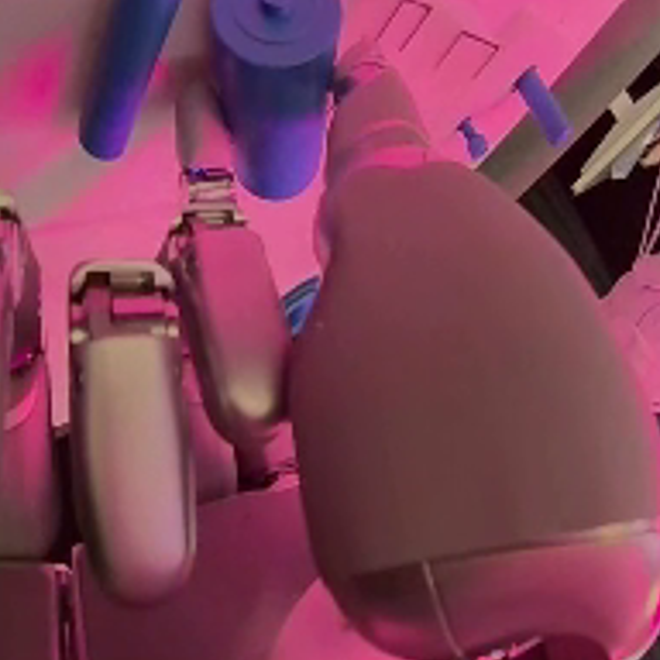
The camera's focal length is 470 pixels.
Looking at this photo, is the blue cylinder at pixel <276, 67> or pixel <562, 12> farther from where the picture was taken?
Pixel <562, 12> is farther.
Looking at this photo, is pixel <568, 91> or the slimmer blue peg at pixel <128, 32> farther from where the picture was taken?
Pixel <568, 91> is farther.
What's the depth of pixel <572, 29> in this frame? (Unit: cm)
About 26 cm from the camera.
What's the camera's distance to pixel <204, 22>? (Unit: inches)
The camera is 4 in from pixel <204, 22>.
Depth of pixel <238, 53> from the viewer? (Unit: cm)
10 cm.
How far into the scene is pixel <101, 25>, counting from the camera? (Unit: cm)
9 cm, roughly.
